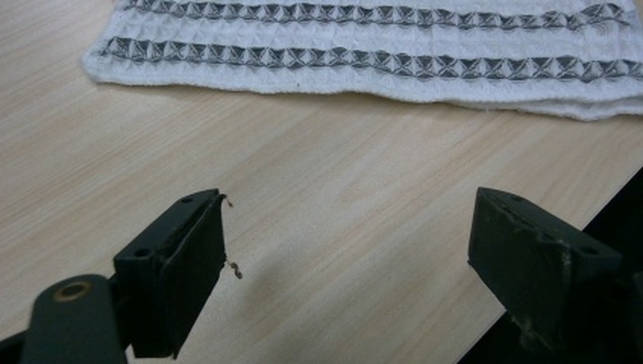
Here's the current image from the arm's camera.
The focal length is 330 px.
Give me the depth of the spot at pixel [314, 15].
6.8 in
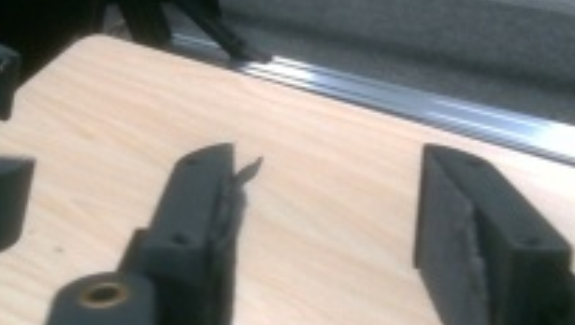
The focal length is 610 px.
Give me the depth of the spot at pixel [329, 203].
15.9 in
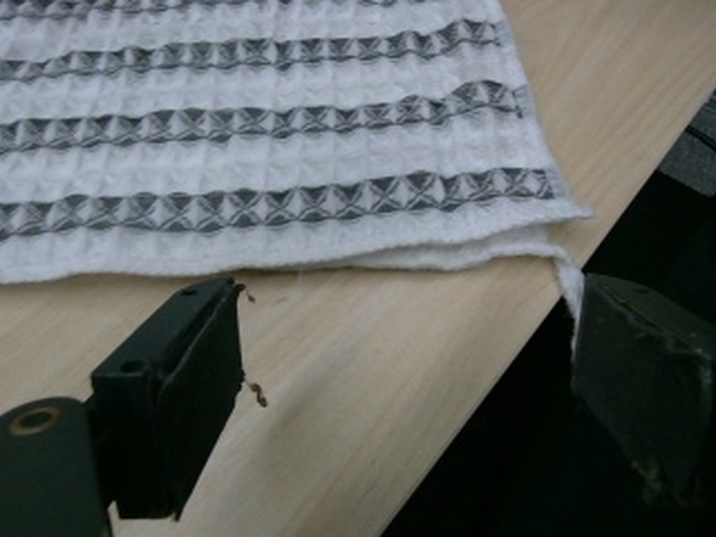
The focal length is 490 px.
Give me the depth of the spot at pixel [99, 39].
7.3 in
